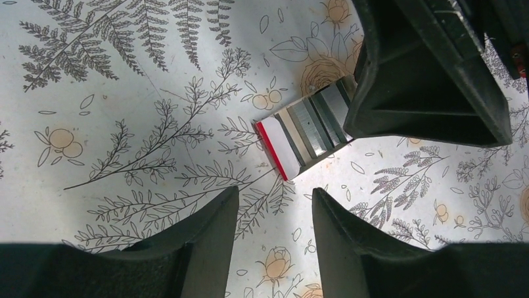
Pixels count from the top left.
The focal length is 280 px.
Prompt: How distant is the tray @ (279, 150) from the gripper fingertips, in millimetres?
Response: Around 26 millimetres to the tray @ (279, 150).

